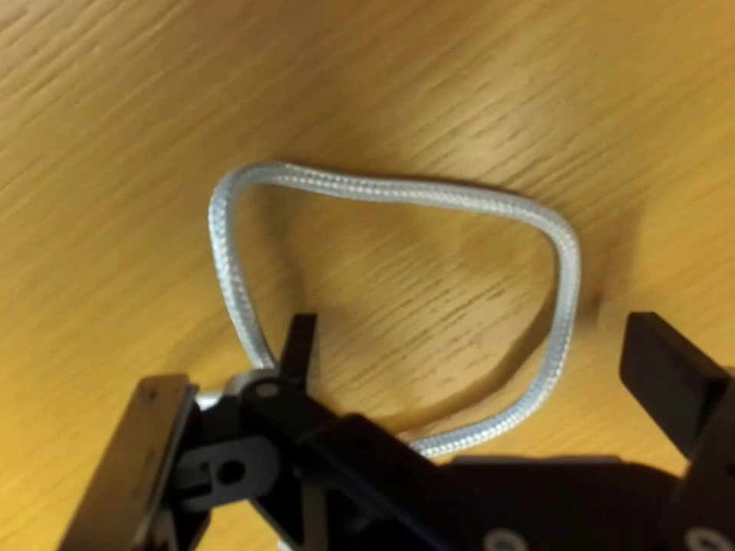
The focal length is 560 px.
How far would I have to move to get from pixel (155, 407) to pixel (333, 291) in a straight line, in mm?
68 mm.
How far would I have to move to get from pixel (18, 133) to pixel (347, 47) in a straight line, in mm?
87 mm.
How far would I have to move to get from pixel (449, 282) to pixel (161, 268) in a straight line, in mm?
83 mm.
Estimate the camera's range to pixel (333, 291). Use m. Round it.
0.16 m.
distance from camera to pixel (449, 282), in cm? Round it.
17 cm.
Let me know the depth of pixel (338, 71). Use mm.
145 mm.
